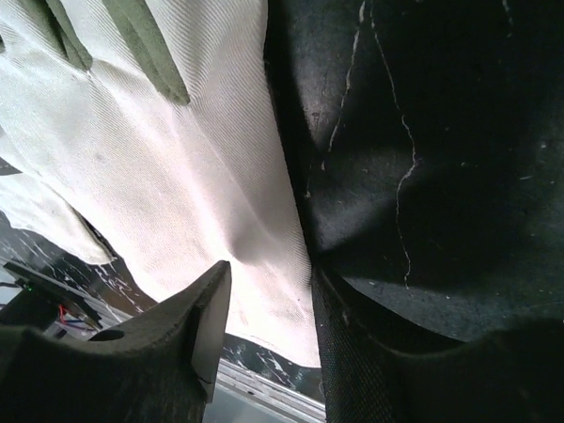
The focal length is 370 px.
Of the spot at (316, 392) and the spot at (544, 180), nearest the camera position is the spot at (544, 180).
From the lens, the spot at (347, 400) is about 7.5 cm away.
The estimated distance from the spot at (367, 169) to the spot at (510, 101) is 3.9 cm.
From where the picture was taken, the spot at (510, 101) is about 7.5 cm away.
